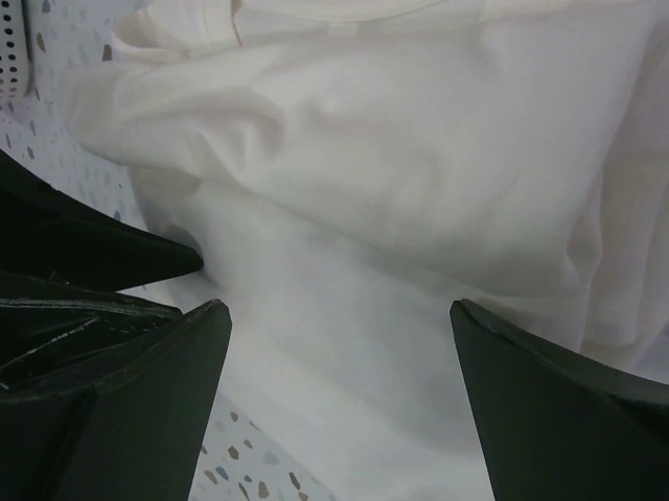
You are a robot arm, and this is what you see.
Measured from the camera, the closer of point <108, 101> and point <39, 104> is point <108, 101>.
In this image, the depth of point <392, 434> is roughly 18.3 cm.
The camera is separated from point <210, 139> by 16.4 cm.
